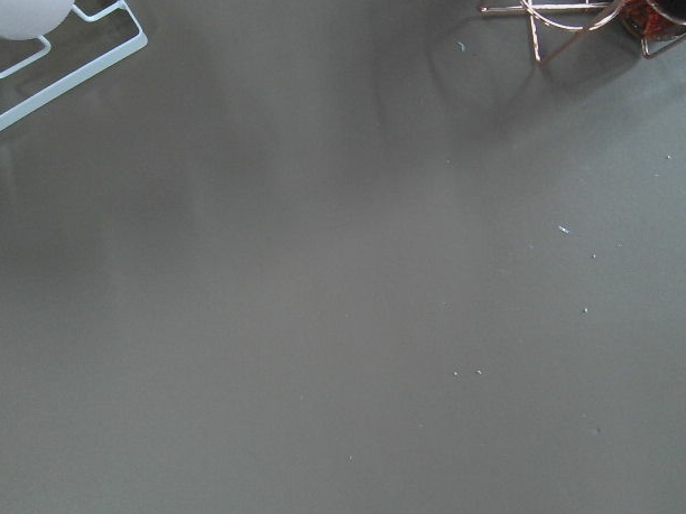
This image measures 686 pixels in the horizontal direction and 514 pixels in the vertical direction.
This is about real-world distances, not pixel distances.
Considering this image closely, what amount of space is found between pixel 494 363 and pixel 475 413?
0.039 m

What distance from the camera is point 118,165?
36.0 cm

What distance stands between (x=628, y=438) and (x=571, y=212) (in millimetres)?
174

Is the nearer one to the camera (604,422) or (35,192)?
(35,192)

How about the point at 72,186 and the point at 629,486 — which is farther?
the point at 629,486

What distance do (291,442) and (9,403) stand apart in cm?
19.0

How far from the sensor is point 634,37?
0.403m

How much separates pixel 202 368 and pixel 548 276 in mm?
259

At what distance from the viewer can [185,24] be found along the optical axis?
14.53 inches

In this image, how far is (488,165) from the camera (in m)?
0.387

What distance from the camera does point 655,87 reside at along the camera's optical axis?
40.3 centimetres

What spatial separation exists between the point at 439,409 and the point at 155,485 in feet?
0.666

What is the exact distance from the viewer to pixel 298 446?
363 millimetres

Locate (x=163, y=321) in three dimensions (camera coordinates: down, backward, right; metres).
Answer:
(0.045, -0.358, -0.123)

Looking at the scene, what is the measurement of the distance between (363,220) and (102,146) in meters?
0.187

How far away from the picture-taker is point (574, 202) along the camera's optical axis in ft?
1.287

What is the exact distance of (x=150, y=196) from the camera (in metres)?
0.361

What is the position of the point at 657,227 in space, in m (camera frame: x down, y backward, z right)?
(-0.022, -0.398, 0.241)

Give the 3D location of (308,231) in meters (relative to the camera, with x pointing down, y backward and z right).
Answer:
(-0.018, -0.371, -0.024)

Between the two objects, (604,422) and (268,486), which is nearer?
(268,486)

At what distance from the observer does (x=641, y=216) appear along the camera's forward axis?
397 mm
